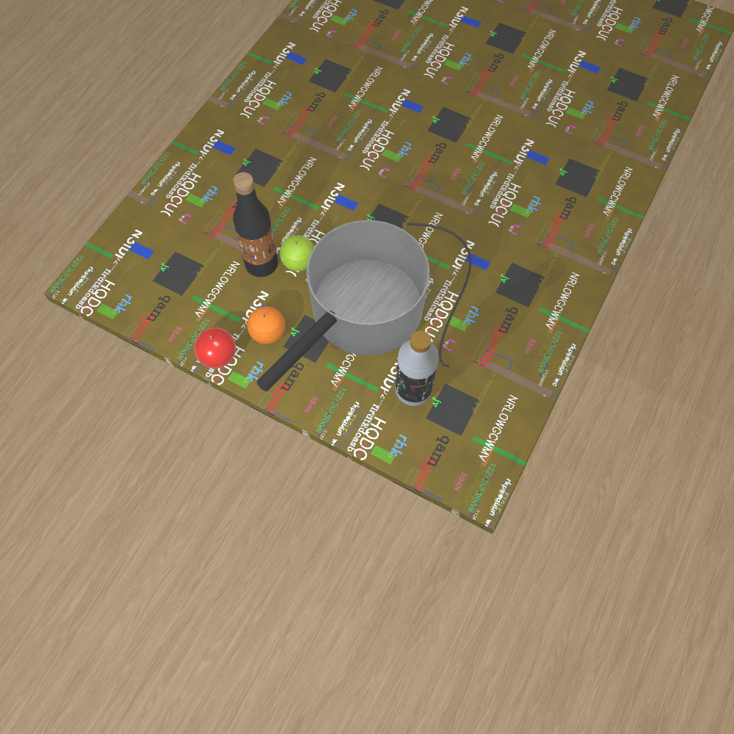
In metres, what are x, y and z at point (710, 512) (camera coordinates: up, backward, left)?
(-0.397, -2.083, -0.937)

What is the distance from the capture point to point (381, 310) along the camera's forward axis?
1.337 meters

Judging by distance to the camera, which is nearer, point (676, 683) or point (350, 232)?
point (350, 232)

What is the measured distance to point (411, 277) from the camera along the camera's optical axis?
1361mm

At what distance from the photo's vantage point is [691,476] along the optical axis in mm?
2126

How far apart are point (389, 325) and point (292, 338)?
0.194 metres

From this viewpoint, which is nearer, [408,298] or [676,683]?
[408,298]

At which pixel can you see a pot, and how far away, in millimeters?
[361,291], 1353 millimeters

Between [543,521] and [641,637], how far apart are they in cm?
37.1

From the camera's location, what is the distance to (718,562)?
2.025 metres

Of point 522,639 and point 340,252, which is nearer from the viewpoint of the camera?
point 340,252

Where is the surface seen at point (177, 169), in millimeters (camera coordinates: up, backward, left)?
(380, -1473, 364)

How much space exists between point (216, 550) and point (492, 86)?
1.335m

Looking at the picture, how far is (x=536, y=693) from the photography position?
6.193ft

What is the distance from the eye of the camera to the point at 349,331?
4.035 ft

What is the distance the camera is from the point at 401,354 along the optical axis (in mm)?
1155

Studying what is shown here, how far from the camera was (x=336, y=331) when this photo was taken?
1253mm

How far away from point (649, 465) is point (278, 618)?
3.601ft
